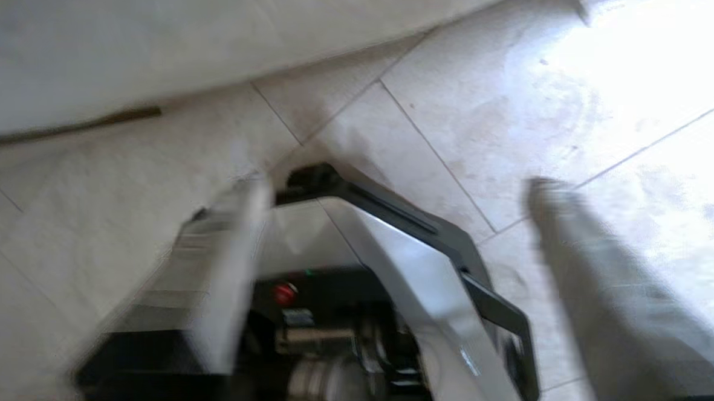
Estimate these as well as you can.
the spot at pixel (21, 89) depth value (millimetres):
251
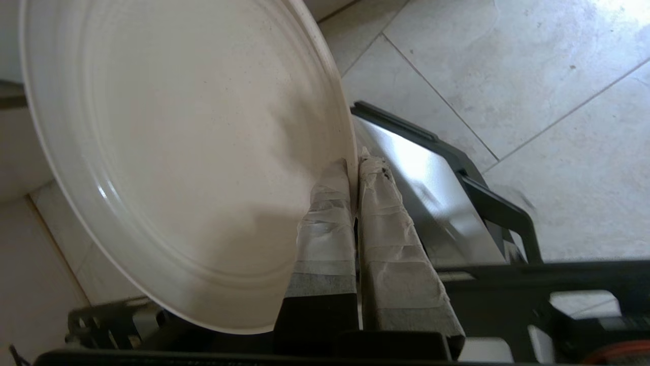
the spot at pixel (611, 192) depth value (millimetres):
548
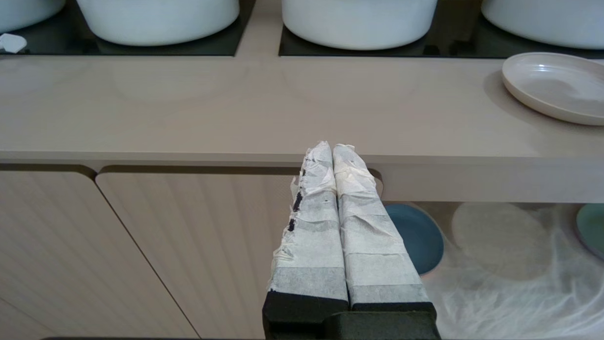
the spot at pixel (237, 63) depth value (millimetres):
577
